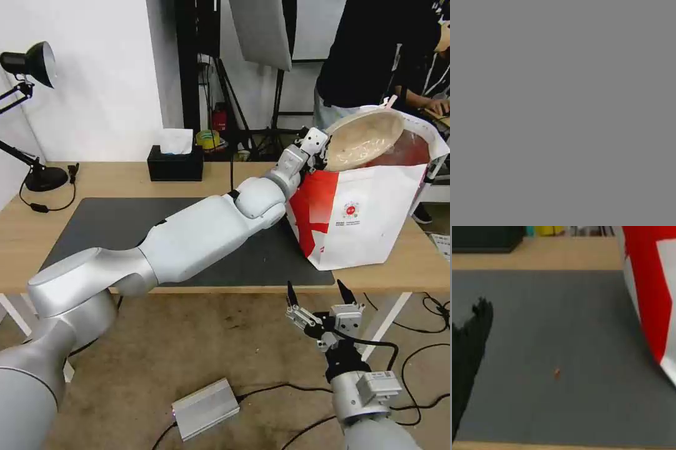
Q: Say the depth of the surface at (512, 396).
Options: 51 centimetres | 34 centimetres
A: 34 centimetres
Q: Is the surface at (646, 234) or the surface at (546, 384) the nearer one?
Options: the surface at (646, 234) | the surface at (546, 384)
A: the surface at (646, 234)
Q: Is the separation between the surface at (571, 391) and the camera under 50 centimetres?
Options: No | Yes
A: Yes
